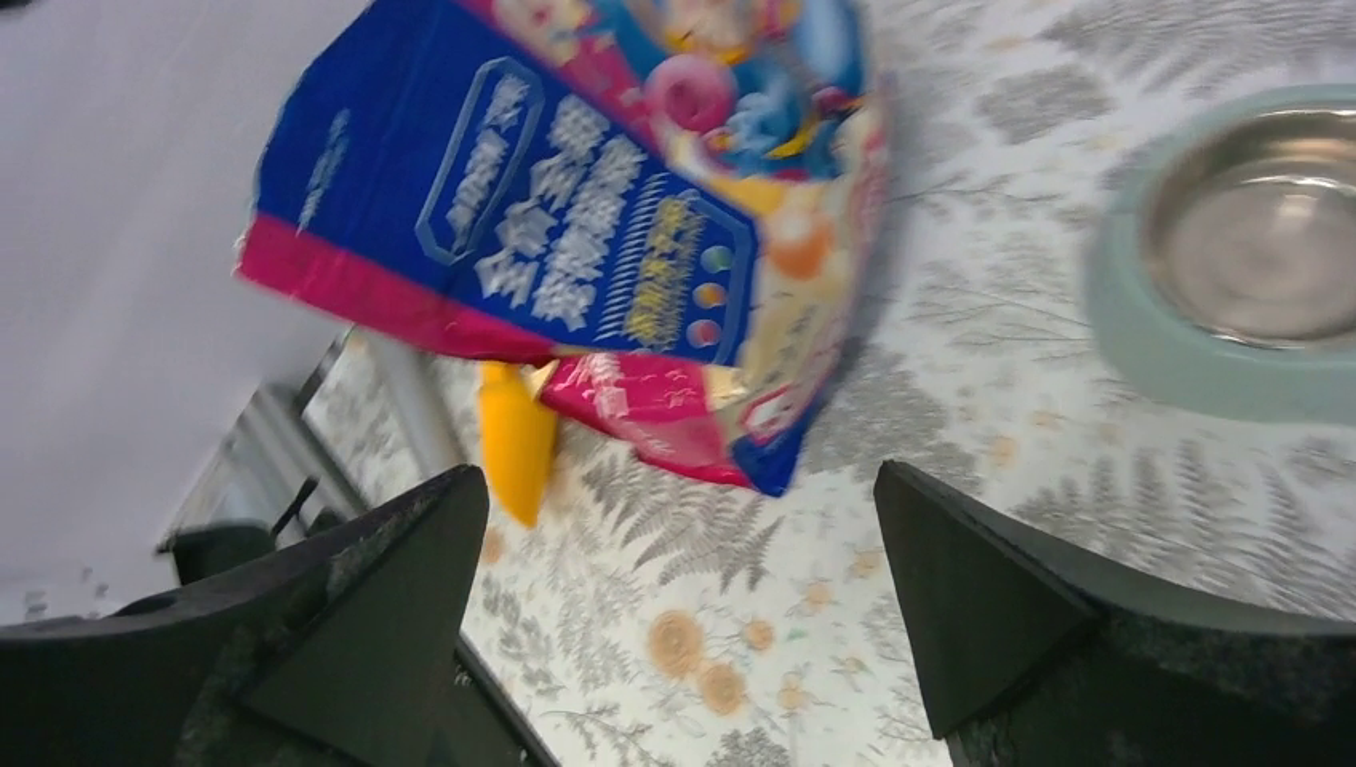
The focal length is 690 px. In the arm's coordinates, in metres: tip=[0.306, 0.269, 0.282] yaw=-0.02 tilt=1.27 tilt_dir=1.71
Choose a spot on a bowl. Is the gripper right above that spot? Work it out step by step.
Bowl: at (1222, 267)
Where the gripper would land: (926, 577)
Gap right in the image ≈ 0.161 m
Gap up in the image ≈ 0.135 m
Image right, in the arm's axes = (cos(yaw), sin(yaw)) = (cos(-0.02), sin(-0.02)) = (1.000, -0.020)
Image up, in the arm's axes = (-sin(yaw), cos(yaw)) = (0.020, 1.000)
Move = gap right × image right + gap up × image up = 0.161 × (1.000, -0.020) + 0.135 × (0.020, 1.000) = (0.164, 0.132) m
Goal = tip + move = (0.306, 0.269) + (0.164, 0.132) = (0.470, 0.401) m
Distance to move = √(0.164² + 0.132²) = 0.211 m
Lined up (within 0.02 m)? 0.211 ≥ 0.02, so no
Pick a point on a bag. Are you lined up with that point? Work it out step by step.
Bag: at (581, 208)
Where the gripper would land: (926, 577)
Gap right in the image ≈ -0.075 m
Gap up in the image ≈ 0.128 m
Image right, in the arm's axes = (cos(yaw), sin(yaw)) = (cos(-0.02), sin(-0.02)) = (1.000, -0.020)
Image up, in the arm's axes = (-sin(yaw), cos(yaw)) = (0.020, 1.000)
Move = gap right × image right + gap up × image up = -0.075 × (1.000, -0.020) + 0.128 × (0.020, 1.000) = (-0.072, 0.130) m
Goal = tip + move = (0.306, 0.269) + (-0.072, 0.130) = (0.234, 0.399) m
Distance to move = √((-0.072)² + 0.130²) = 0.149 m
Lined up (within 0.02 m)? 0.149 ≥ 0.02, so no
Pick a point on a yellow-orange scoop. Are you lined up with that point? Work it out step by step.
Yellow-orange scoop: at (515, 419)
Where the gripper would land: (926, 577)
Gap right in the image ≈ -0.256 m
Gap up in the image ≈ 0.117 m
Image right, in the arm's axes = (cos(yaw), sin(yaw)) = (cos(-0.02), sin(-0.02)) = (1.000, -0.020)
Image up, in the arm's axes = (-sin(yaw), cos(yaw)) = (0.020, 1.000)
Move = gap right × image right + gap up × image up = -0.256 × (1.000, -0.020) + 0.117 × (0.020, 1.000) = (-0.254, 0.122) m
Goal = tip + move = (0.306, 0.269) + (-0.254, 0.122) = (0.052, 0.391) m
Distance to move = √((-0.254)² + 0.122²) = 0.282 m
Lined up (within 0.02 m)? 0.282 ≥ 0.02, so no
